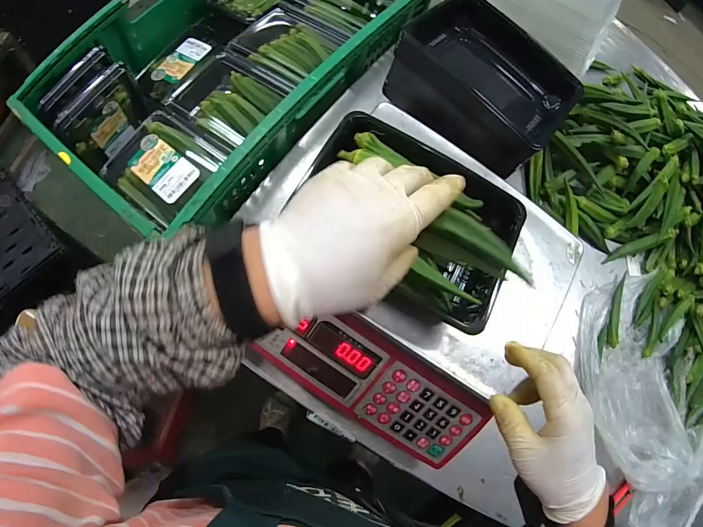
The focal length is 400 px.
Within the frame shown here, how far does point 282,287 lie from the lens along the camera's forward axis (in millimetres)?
199

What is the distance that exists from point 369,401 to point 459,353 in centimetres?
10.8

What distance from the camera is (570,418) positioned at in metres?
0.228

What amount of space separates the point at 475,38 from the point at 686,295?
54.0 centimetres

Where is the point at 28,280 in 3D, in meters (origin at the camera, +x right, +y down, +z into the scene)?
(-0.874, 0.048, 0.823)

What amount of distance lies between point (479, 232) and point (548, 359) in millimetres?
110

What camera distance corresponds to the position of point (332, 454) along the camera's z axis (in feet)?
3.771

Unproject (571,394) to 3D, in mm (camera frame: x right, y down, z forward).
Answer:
(153, 91, 238)

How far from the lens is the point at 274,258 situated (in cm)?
20.2

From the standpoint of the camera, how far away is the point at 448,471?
0.441m

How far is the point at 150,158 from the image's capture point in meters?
0.490

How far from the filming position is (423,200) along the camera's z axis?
0.752 ft

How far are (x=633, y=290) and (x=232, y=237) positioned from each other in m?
0.615

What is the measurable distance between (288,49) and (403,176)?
464mm

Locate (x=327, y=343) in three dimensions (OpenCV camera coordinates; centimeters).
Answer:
(-2.5, 8.2, 40.4)

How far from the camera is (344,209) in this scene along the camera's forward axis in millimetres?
214

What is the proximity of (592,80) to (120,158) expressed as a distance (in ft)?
2.818

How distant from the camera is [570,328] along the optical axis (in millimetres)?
507
